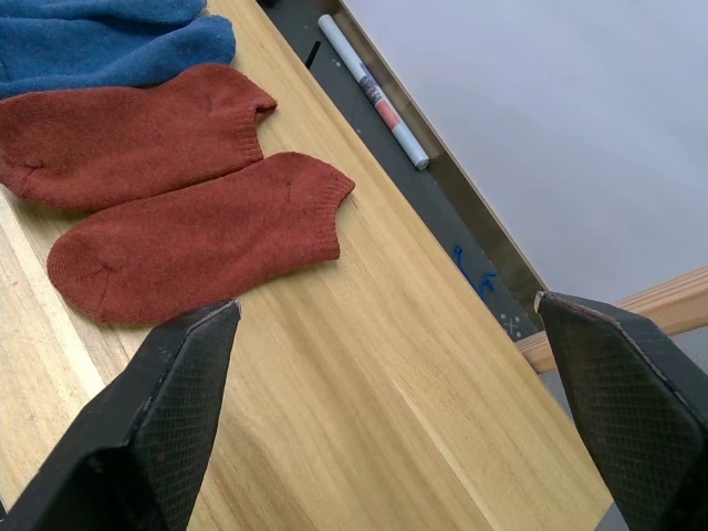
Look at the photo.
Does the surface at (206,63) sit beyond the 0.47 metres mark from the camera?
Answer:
No.
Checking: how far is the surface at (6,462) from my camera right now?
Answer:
Looks like 19.0 centimetres.
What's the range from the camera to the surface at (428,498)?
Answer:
25.1 centimetres from the camera.
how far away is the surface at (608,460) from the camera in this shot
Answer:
Looks like 7.5 centimetres.
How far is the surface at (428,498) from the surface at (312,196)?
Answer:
roughly 20.8 centimetres
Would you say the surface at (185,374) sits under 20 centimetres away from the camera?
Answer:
Yes.
